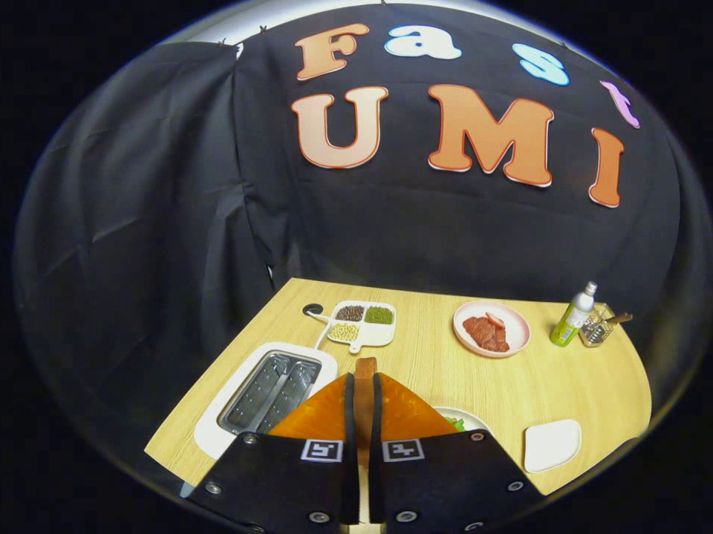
The emptied toaster @ (268,393) sits 24.2 centimetres from the camera.
The depth of point (163,288) is 61.6 centimetres.
Relative to the camera, the counter @ (550,385) sits at a depth of 32.2 centimetres.
